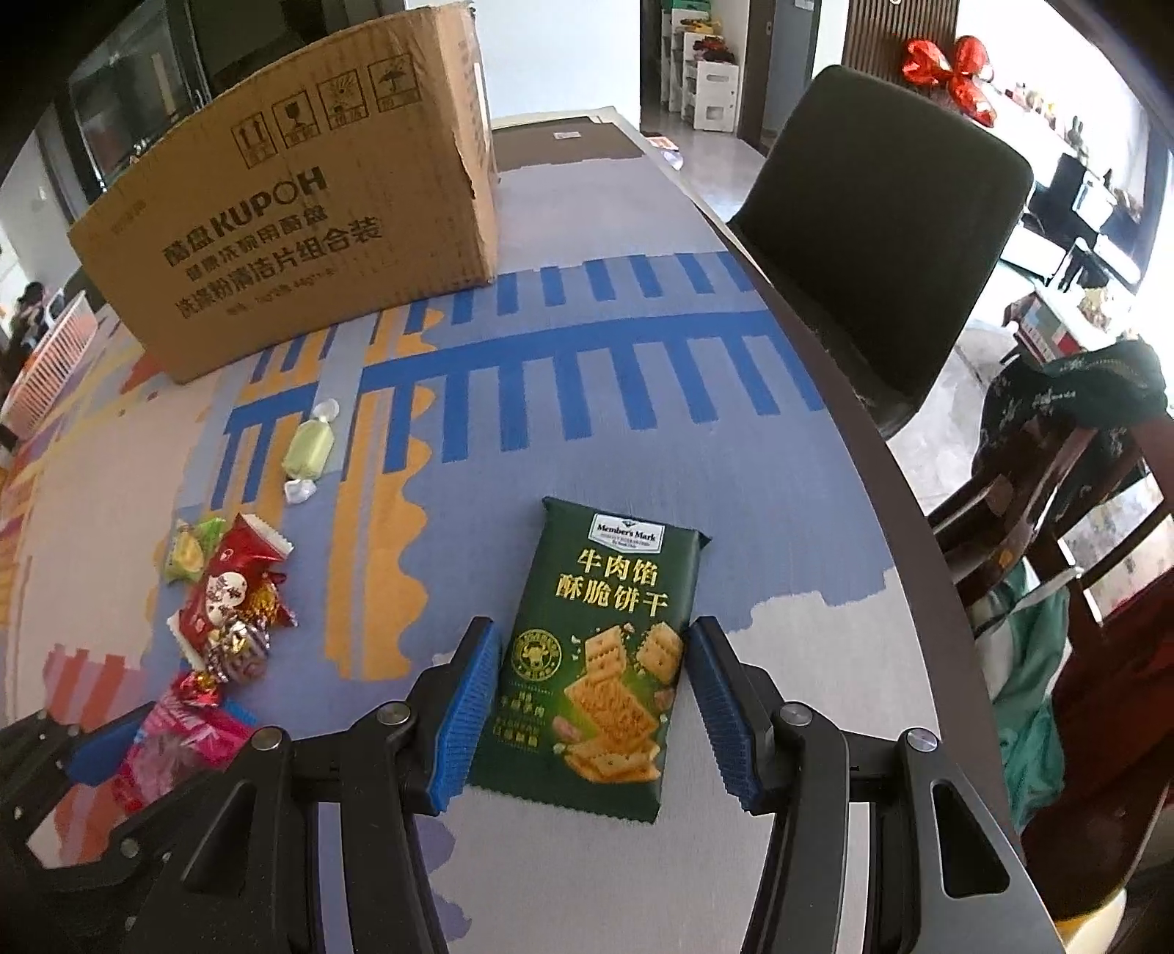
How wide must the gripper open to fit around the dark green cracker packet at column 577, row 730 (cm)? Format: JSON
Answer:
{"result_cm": 4.5}
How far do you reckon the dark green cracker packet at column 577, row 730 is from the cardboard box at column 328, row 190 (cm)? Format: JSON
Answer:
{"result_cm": 22.2}
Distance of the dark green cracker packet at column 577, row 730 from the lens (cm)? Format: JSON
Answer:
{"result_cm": 10.6}
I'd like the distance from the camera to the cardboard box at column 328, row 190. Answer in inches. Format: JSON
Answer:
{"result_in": 5.2}
